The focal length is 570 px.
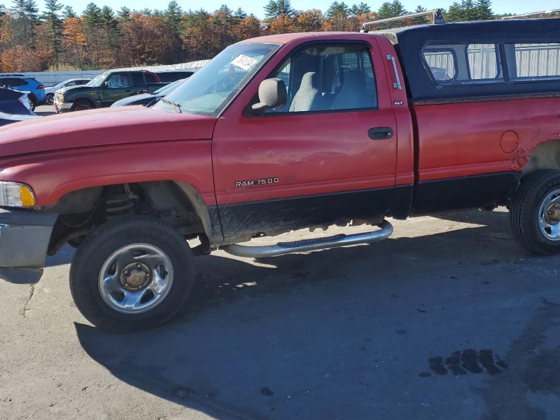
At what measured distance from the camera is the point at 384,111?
15.4ft

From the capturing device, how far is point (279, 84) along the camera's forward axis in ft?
13.5

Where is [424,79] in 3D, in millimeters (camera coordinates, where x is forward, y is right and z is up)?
(4892, 1255, 1139)

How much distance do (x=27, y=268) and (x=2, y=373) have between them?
699 mm

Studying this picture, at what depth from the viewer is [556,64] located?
5376mm

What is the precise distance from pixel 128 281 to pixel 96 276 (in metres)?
0.23

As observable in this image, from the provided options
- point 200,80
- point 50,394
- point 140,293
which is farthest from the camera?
point 200,80

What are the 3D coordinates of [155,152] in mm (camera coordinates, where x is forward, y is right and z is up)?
(4084, -877, 411)

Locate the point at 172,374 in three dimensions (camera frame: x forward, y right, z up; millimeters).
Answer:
(3688, -669, -1021)

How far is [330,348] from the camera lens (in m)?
3.89

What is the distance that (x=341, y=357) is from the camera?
3.76m

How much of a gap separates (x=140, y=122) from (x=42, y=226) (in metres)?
0.96

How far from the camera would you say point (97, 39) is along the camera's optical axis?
75.1m

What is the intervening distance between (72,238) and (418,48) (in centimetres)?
332

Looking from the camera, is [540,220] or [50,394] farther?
[540,220]

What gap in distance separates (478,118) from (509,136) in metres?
0.39

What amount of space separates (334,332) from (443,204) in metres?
1.74

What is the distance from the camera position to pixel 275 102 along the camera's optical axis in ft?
13.6

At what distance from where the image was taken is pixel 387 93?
4733 millimetres

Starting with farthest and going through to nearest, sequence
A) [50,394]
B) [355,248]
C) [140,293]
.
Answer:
[355,248]
[140,293]
[50,394]

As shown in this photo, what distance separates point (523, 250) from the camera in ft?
18.7

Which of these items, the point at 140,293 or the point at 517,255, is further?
the point at 517,255
